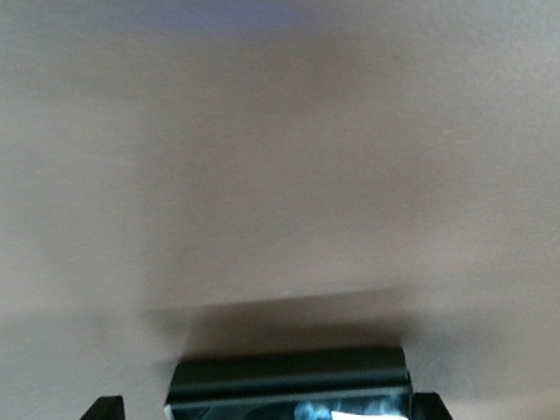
The range from the camera to the surface at (467, 211) is 5.0 in.
The surface at (418, 228) lies at roughly 5.1 in from the camera.
The distance from the camera to the surface at (43, 83) comes out to 4.6 in.
